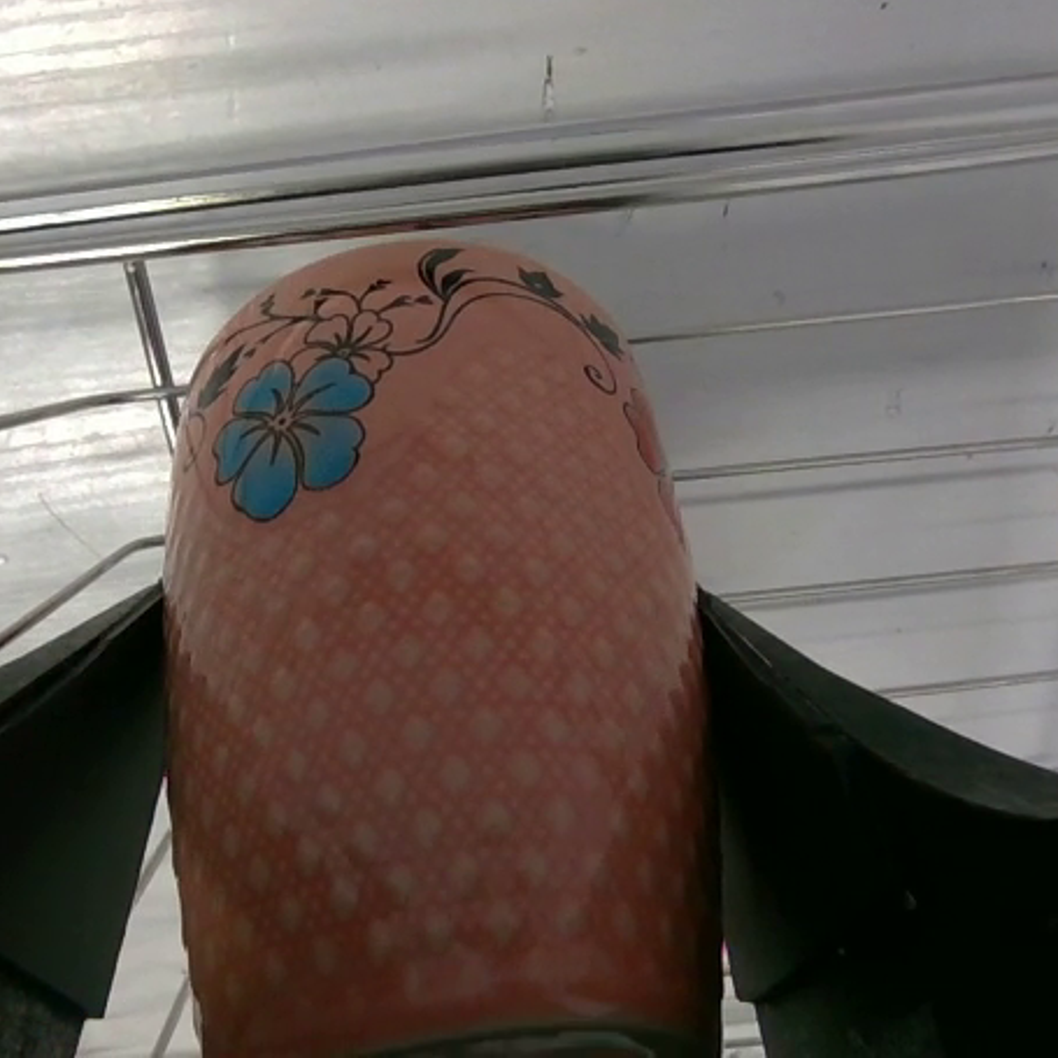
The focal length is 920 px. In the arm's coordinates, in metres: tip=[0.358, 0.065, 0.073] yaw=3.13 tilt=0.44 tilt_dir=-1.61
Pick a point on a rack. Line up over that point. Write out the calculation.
Rack: at (801, 145)
Spot straight below the gripper: (436, 460)
Gap right in the image ≈ 0.072 m
Gap up in the image ≈ 0.067 m
Image right, in the arm's axes = (cos(yaw), sin(yaw)) = (cos(3.13), sin(3.13)) = (-1.000, 0.012)
Image up, in the arm's axes = (-sin(yaw), cos(yaw)) = (-0.012, -1.000)
Move = gap right * image right + gap up * image up = 0.072 * (-1.000, 0.012) + 0.067 * (-0.012, -1.000) = (-0.073, -0.066) m
Goal = tip + move = (0.358, 0.065) + (-0.073, -0.066) = (0.285, -0.001) m
Distance to move = sqrt((-0.073)^2 + (-0.066)^2) = 0.098 m
Lined up before the move (within 0.02 m)? 0.098 >= 0.02, so no
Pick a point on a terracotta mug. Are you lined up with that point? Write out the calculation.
Terracotta mug: at (438, 780)
Spot straight below the gripper: (436, 460)
Gap right in the image ≈ 0.003 m
Gap up in the image ≈ 0.019 m, ignoring height (the point only appears below the landing spot because of the viewpoint)
Image right, in the arm's axes = (cos(yaw), sin(yaw)) = (cos(3.13), sin(3.13)) = (-1.000, 0.012)
Image up, in the arm's axes = (-sin(yaw), cos(yaw)) = (-0.012, -1.000)
Move = gap right * image right + gap up * image up = 0.003 * (-1.000, 0.012) + 0.019 * (-0.012, -1.000) = (-0.003, -0.019) m
Goal = tip + move = (0.358, 0.065) + (-0.003, -0.019) = (0.355, 0.046) m
Distance to move = sqrt((-0.003)^2 + (-0.019)^2) = 0.019 m
Lined up (within 0.02 m)? 0.019 < 0.02, so yes
